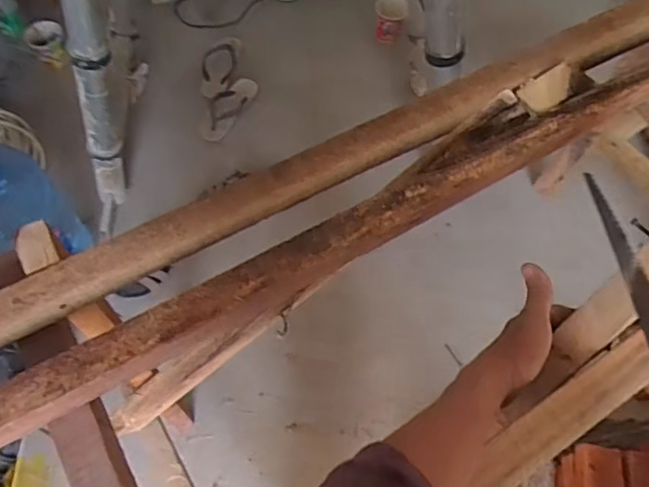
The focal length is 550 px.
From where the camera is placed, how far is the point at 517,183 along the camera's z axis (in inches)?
58.09

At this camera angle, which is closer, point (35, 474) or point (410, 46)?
point (35, 474)

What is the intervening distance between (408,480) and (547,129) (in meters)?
0.420

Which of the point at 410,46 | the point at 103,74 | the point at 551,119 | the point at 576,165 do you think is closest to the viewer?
the point at 551,119

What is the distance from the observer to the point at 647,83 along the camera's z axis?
62.1cm

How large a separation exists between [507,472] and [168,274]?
109.9 cm

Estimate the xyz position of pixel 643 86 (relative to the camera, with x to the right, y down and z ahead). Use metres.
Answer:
(0.364, -0.179, 0.624)

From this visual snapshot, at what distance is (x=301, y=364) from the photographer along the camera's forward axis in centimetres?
128.1

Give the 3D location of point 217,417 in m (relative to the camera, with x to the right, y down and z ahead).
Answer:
(-0.238, 0.388, 1.225)

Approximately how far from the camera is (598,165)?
1.212 m

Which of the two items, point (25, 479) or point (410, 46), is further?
point (410, 46)

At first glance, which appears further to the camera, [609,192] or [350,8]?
[350,8]

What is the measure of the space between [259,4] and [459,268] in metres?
1.069

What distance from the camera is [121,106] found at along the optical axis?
4.989 feet

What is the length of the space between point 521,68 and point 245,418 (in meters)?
0.944

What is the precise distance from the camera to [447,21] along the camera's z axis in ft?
3.300

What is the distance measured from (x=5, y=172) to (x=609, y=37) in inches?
45.54

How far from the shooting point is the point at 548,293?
0.478m

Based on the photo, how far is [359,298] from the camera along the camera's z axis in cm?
130.6

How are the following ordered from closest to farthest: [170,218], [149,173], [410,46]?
[170,218] → [149,173] → [410,46]

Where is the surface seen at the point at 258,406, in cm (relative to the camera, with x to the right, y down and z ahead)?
(-15.0, 37.2, 125.0)

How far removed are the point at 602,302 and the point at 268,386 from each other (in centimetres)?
92.7

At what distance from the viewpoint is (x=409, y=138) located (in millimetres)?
589
